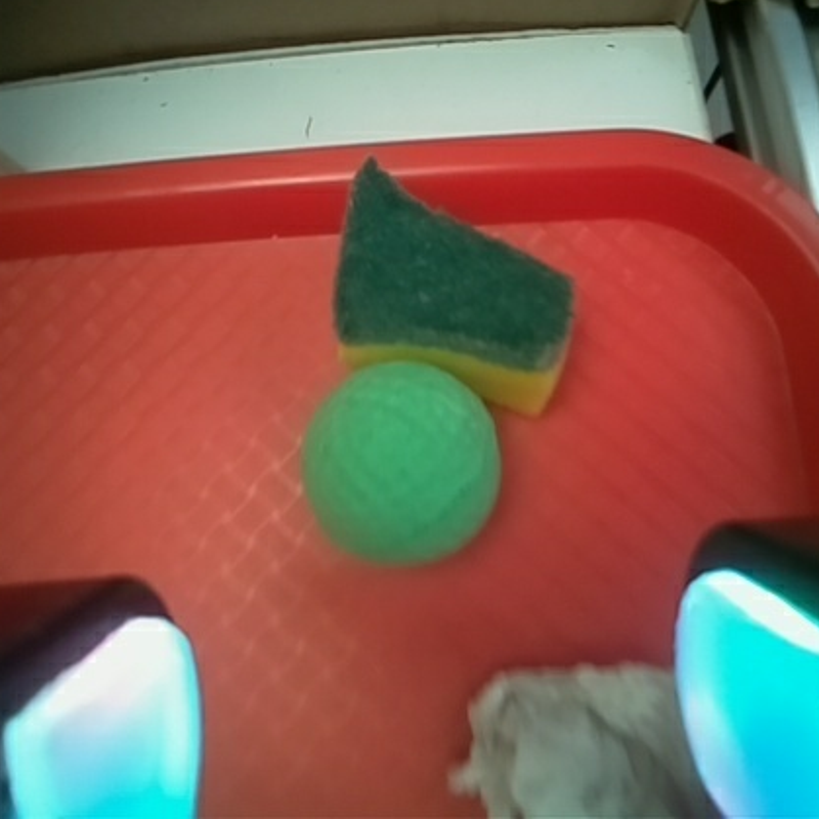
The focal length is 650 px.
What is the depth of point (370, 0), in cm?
18.3
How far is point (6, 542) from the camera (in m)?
0.159
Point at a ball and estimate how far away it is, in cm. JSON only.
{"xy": [403, 464], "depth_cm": 12.3}
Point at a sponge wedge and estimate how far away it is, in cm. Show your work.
Position in the image: (456, 296)
Endpoints: (340, 257), (572, 321)
Apparent span = √((572 − 340)² + (321 − 257)²) = 241 px
Real span ≈ 5.1 cm
Depth = focal length × real span ÷ apparent span = 650 × 5.1 ÷ 241 = 13.8 cm
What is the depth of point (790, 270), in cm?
15.6
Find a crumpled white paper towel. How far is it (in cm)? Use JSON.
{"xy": [573, 732], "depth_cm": 12.9}
